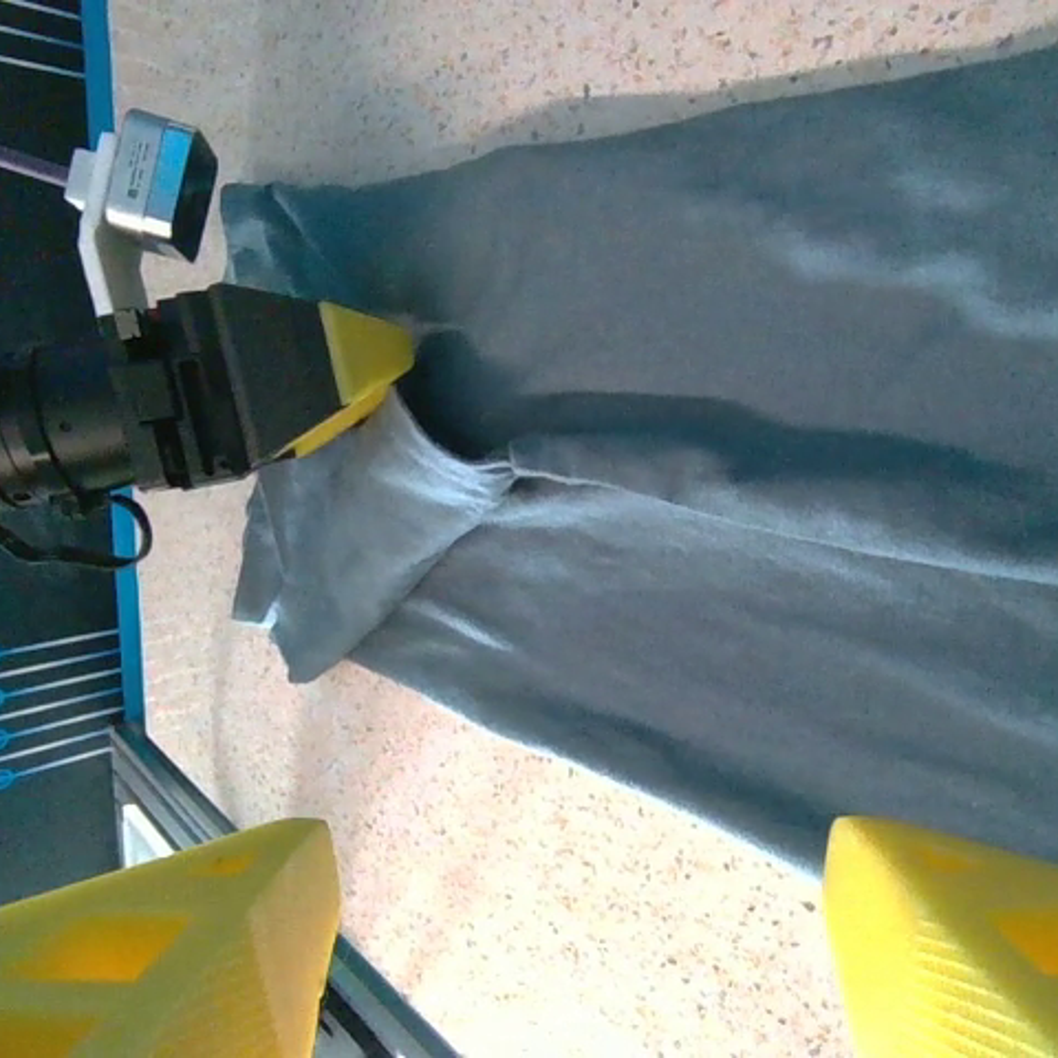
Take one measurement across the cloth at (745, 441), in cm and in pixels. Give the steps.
Real span ≈ 22.0 cm
Edges: (745, 106), (745, 834)
Span in pixels = 834 − 106 = 728 px
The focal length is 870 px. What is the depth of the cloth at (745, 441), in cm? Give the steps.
Distance = focal length × real span ÷ span in pixels = 870 × 22.0 ÷ 728 = 26.3 cm
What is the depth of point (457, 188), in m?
0.332
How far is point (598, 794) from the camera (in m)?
0.327
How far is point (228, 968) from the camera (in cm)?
6.6
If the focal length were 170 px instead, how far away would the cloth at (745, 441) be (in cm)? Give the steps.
Distance = focal length × real span ÷ span in pixels = 170 × 22.0 ÷ 728 = 5.1 cm
